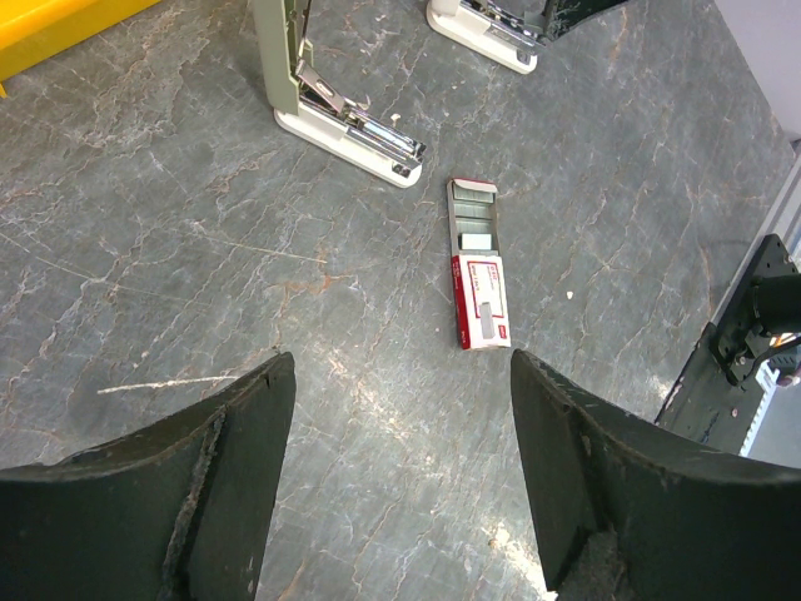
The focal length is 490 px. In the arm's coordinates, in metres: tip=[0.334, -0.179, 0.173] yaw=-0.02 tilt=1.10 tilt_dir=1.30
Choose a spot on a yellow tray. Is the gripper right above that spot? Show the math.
Yellow tray: at (38, 28)
Spot straight below the gripper: (282, 377)
Offset right in the picture ~ -0.125 m
Offset up in the picture ~ 0.148 m
Picture right, in the arm's axes = (cos(yaw), sin(yaw)) = (cos(-0.02), sin(-0.02)) = (1.000, -0.020)
Picture up, in the arm's axes = (-sin(yaw), cos(yaw)) = (0.020, 1.000)
Move = offset right * picture right + offset up * picture up = -0.125 * (1.000, -0.020) + 0.148 * (0.020, 1.000) = (-0.122, 0.150) m
Goal = tip + move = (0.334, -0.179) + (-0.122, 0.150) = (0.212, -0.029) m
Length of the move = sqrt((-0.122)**2 + 0.150**2) = 0.193 m
Lined up (within 0.02 m)? 0.193 >= 0.02, so no
